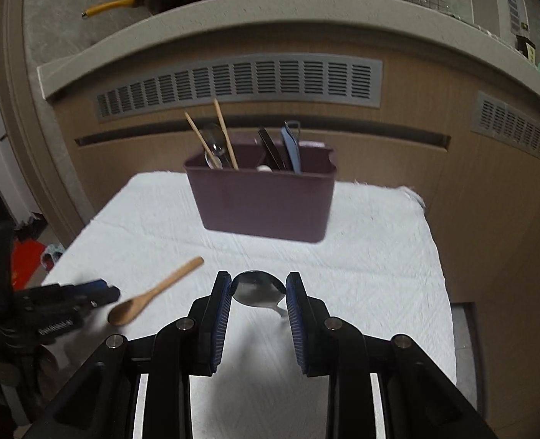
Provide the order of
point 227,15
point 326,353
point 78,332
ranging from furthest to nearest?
point 227,15, point 78,332, point 326,353

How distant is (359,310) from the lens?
22.9 cm

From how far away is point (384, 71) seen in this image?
282mm

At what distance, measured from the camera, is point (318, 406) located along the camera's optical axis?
157mm

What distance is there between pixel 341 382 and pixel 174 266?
27.7 cm

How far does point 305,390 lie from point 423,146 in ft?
1.33

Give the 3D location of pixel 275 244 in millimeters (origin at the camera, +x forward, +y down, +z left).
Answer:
(312, 33, -7)

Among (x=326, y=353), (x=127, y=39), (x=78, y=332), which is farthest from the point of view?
(x=127, y=39)

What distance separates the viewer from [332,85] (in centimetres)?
31.6

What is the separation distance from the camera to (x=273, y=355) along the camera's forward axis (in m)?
0.20

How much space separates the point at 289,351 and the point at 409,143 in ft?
1.22

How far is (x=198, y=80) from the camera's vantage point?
1.129 feet

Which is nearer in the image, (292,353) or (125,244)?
(292,353)

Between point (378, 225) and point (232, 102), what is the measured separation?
1.006 feet

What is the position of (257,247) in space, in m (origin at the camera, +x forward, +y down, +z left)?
(0.309, 0.037, 0.017)

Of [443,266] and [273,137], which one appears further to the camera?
[443,266]

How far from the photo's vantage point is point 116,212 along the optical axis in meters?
0.39

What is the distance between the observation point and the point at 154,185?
449 mm

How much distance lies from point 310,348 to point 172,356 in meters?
0.05

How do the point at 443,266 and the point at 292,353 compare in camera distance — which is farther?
the point at 443,266

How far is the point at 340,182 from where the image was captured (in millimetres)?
420

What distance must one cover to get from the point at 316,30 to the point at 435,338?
0.43 meters

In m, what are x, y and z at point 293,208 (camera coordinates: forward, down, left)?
(0.279, -0.013, -0.028)
